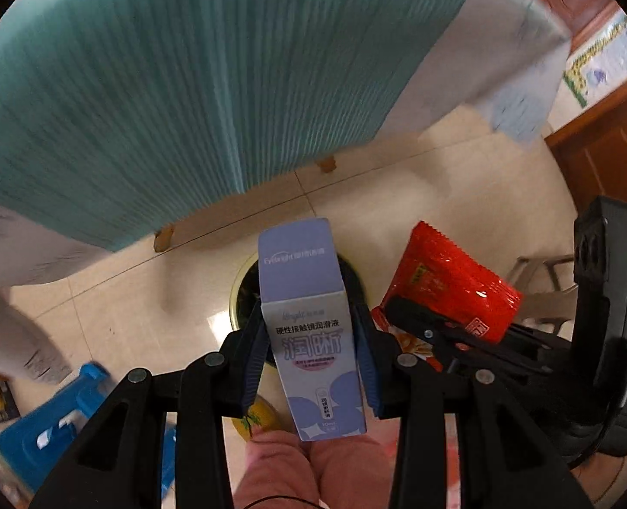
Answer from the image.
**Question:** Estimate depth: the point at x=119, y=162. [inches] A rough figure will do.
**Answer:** 3 inches

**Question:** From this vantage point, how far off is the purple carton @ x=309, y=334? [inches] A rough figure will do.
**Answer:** 4 inches

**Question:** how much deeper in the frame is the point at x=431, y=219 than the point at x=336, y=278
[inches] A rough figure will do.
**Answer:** 26 inches

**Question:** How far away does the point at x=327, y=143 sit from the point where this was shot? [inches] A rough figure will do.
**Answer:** 6 inches

